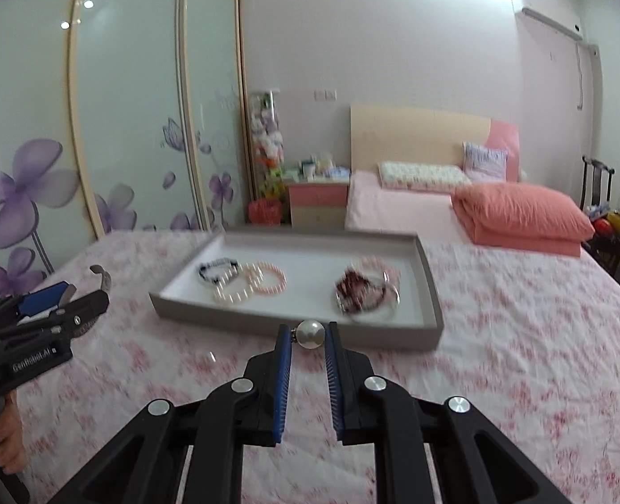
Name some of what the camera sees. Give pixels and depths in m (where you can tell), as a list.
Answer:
- bed (531, 374): 0.187 m
- shallow grey tray (290, 319)

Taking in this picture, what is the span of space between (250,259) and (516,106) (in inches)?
102.35

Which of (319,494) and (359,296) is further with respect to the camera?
(359,296)

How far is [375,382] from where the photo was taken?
0.072m

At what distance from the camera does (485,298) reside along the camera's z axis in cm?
30.4

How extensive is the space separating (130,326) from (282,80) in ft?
7.427

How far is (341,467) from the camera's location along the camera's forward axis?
149mm

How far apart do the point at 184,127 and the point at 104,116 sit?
0.610 meters

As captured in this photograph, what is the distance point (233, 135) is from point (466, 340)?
2.154 metres

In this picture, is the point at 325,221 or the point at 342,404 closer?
the point at 342,404

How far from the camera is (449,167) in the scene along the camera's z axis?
1.902m

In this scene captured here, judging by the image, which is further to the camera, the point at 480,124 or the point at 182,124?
the point at 480,124

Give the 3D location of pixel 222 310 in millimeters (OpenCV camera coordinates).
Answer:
(-89, 58, 264)

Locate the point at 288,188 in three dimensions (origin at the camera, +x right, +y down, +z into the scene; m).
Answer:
(-0.169, -0.502, 2.149)

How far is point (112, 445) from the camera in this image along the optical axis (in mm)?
40

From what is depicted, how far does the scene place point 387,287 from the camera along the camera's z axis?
0.314m

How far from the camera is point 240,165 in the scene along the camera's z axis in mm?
2171

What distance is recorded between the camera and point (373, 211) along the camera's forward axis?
4.678ft
